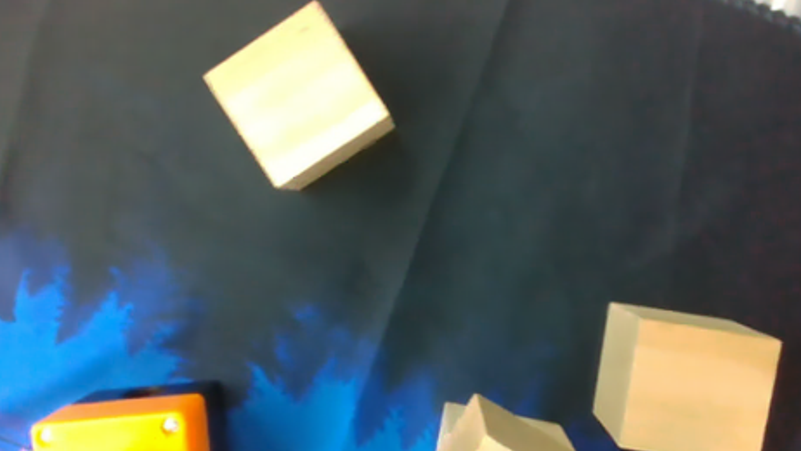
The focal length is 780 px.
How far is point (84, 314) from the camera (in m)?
0.422
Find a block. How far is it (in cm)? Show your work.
Pixel: (300, 103)
Opposite edges: (244, 138), (356, 63)
Size in pixels = √((356 - 244)² + (138 - 63)²) = 135 px
True size ≈ 6.0 cm
Depth = focal length · true size / size in pixels = 780 · 6.0 / 135 = 34.7 cm
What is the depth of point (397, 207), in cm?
40.7
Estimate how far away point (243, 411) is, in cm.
42.2
